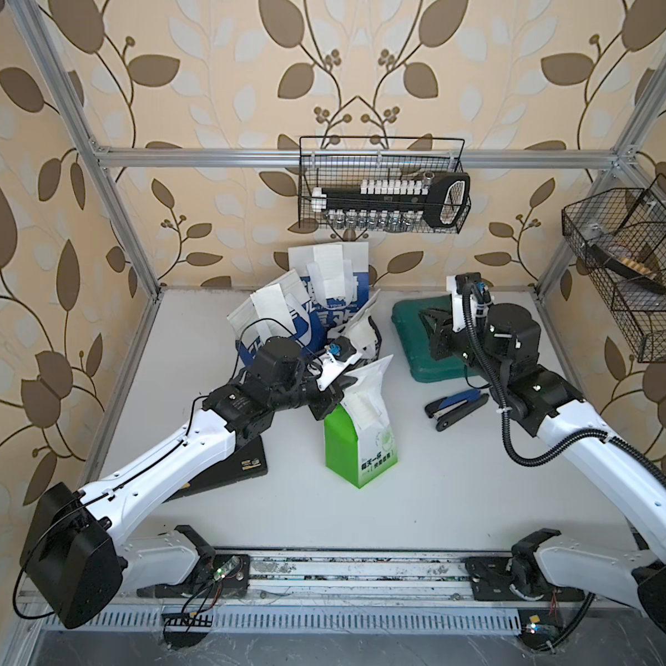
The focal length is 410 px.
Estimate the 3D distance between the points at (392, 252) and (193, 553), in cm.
87.4
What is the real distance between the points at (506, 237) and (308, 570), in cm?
95.0
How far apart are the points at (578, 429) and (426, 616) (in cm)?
45.9
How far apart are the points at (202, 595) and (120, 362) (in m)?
0.636
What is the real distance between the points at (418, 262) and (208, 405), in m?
0.828
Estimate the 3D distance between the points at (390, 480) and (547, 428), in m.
0.437
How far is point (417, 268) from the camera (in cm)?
120.6
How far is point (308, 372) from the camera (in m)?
0.680
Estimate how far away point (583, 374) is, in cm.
109.6
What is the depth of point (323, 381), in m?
0.662
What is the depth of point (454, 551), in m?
0.785
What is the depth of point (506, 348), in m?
0.561
